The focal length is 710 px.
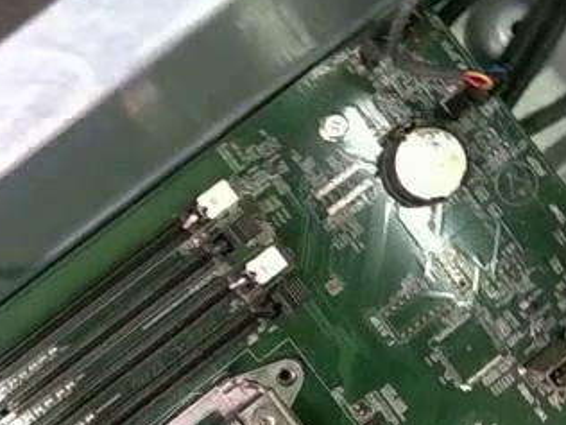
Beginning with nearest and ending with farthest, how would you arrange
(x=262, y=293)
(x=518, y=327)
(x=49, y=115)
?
(x=49, y=115), (x=262, y=293), (x=518, y=327)

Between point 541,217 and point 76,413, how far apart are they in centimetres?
14.1

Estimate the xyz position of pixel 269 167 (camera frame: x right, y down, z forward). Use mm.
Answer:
(-4, -12, 199)

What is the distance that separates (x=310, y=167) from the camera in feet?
0.659

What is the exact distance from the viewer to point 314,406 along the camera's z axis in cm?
19.5

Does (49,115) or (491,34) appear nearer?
(49,115)

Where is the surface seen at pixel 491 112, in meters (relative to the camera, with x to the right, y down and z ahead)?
(0.058, -0.028, 0.211)

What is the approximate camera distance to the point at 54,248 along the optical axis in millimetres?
177

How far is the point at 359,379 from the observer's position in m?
0.198

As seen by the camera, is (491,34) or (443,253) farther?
(491,34)

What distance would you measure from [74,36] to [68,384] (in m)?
0.155

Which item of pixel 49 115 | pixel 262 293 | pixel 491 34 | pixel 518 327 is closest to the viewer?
pixel 49 115

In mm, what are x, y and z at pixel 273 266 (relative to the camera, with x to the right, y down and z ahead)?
(-3, 14, 178)

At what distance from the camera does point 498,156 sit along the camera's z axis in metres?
0.210

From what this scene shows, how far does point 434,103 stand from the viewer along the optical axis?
209 mm

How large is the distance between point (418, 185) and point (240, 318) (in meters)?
0.060

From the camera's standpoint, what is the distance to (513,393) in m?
0.205

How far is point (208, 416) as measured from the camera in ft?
0.616

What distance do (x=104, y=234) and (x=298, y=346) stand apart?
0.201ft

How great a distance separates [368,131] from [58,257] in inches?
3.62

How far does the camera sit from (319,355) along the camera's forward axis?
0.197 m

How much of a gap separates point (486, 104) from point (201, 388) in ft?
0.369

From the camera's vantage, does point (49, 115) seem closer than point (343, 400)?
Yes
